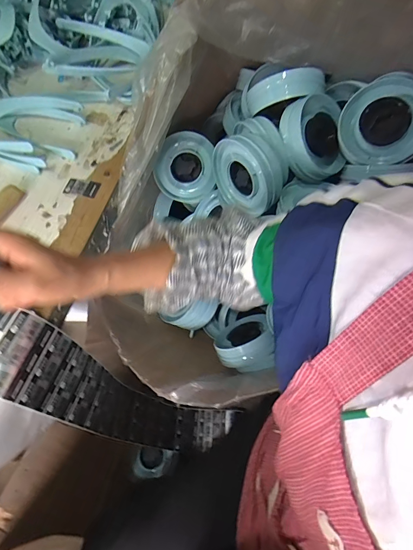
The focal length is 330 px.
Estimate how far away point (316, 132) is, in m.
0.548
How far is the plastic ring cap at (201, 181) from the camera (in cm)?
69.0
